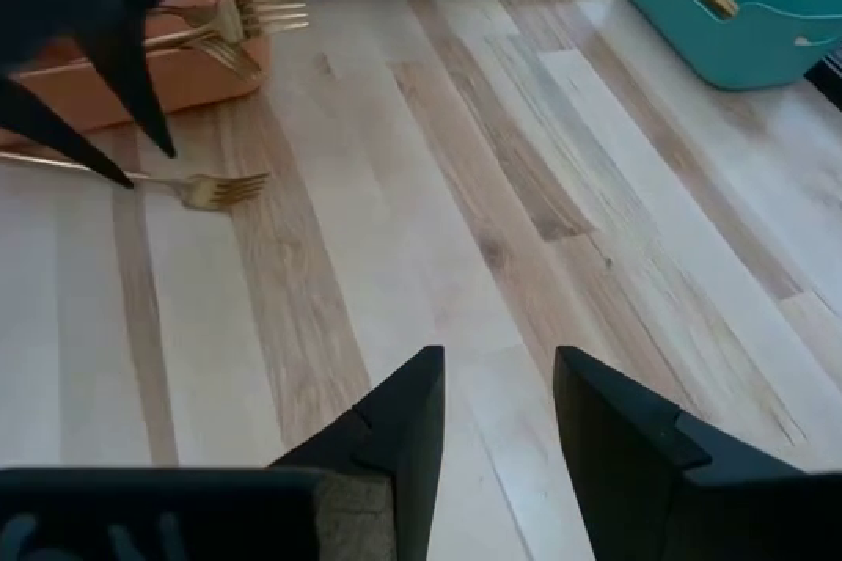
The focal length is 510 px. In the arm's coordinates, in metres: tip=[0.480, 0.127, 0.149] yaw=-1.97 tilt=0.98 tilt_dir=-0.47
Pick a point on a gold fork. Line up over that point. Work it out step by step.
Gold fork: pixel (208, 192)
Where the gripper would land: (443, 510)
Offset right in the picture ~ -0.146 m
Offset up in the picture ~ 0.168 m
Picture right, in the arm's axes = (cos(yaw), sin(yaw)) = (cos(-1.97), sin(-1.97)) = (-0.389, -0.921)
Picture up, in the arm's axes = (-sin(yaw), cos(yaw)) = (0.921, -0.389)
Move = offset right * picture right + offset up * picture up = -0.146 * (-0.389, -0.921) + 0.168 * (0.921, -0.389) = (0.212, 0.069) m
Target = tip + move = (0.480, 0.127) + (0.212, 0.069) = (0.692, 0.196) m
Length of the move = sqrt(0.212**2 + 0.069**2) = 0.223 m
Lined up to begin with (within 0.02 m)? 0.223 >= 0.02, so no
